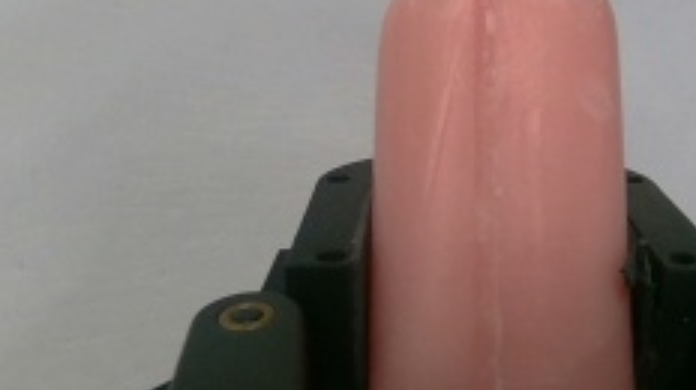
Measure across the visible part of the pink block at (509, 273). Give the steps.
Actual size ≈ 3.1 cm
Edges: (372, 277), (618, 270)
Size in the image = √((618 - 372)² + (277 - 270)²) = 246 px
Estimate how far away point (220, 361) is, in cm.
6.9
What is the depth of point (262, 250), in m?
0.15
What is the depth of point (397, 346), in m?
0.08
